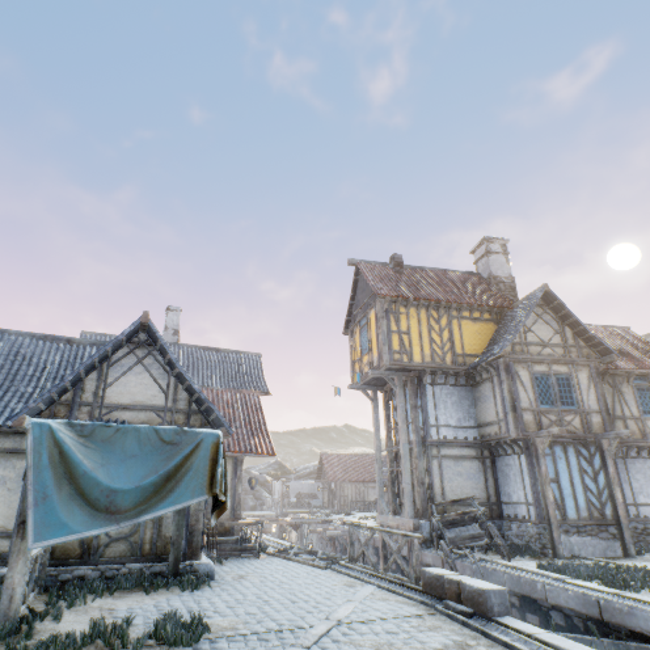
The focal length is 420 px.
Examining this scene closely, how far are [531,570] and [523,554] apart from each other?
3.68 meters

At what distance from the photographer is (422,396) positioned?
1813 centimetres

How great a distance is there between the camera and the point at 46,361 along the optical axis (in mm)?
11369

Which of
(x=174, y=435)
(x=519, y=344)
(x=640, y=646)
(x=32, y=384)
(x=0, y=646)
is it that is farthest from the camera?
(x=519, y=344)

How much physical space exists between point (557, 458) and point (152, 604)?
14.7 metres

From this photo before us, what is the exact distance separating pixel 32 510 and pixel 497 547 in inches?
532

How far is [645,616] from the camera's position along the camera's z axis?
8.12m

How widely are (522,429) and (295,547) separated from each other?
9.30 meters

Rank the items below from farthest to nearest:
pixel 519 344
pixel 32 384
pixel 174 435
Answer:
pixel 519 344 > pixel 32 384 > pixel 174 435

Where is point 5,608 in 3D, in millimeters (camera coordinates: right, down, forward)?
(-4719, 4201, 5694)

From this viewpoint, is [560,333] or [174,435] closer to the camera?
[174,435]

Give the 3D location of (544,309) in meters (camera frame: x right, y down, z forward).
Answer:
(9.04, -0.58, 18.36)

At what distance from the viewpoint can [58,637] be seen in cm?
535

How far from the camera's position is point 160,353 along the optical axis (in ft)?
37.3

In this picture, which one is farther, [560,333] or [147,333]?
[560,333]

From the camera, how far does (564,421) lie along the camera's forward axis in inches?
655

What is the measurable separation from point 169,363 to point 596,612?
11200 millimetres

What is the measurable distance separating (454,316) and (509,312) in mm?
2701

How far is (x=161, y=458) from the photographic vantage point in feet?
23.3

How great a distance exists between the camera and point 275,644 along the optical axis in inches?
230

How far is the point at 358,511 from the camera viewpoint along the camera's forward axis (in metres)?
42.2

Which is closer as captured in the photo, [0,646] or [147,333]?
[0,646]

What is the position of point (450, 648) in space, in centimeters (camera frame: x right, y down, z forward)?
(174, 458, 598)
